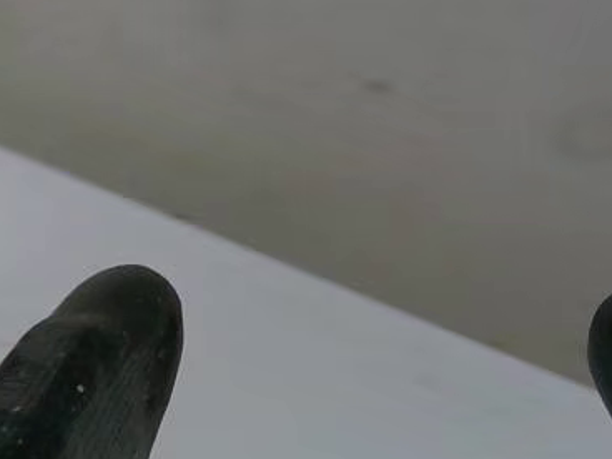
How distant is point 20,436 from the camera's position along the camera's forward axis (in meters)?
0.061

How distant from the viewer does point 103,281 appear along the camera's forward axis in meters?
0.092

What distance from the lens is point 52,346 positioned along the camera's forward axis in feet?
0.237

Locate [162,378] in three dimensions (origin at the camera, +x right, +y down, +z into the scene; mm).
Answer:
(-19, 20, 92)

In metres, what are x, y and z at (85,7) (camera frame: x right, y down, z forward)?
(-0.264, -0.267, 0.836)

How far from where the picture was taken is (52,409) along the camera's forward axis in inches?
2.53

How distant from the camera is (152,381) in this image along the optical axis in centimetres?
8.7

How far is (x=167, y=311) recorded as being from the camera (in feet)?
0.309

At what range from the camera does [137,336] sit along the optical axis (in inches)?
3.19

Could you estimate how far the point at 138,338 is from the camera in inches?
3.21

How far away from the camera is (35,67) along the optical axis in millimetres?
871
